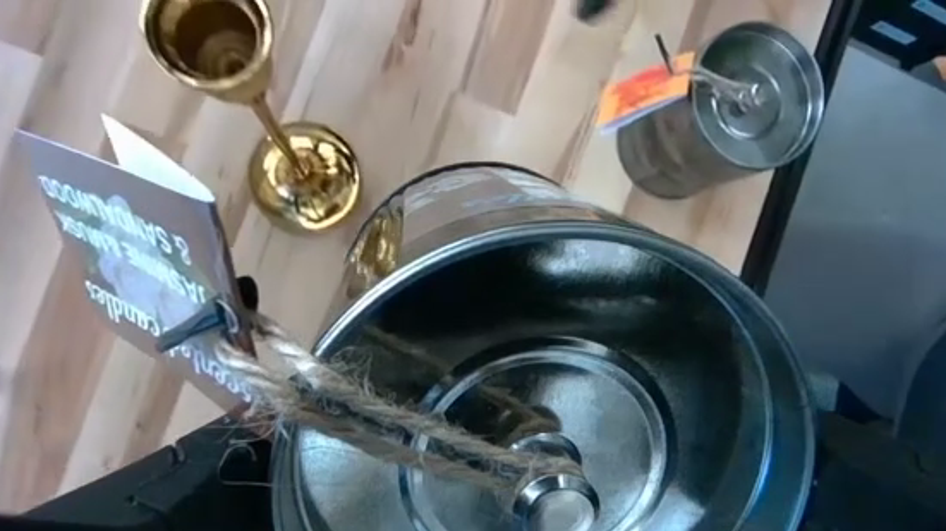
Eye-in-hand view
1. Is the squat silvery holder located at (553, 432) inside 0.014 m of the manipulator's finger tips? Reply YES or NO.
NO.
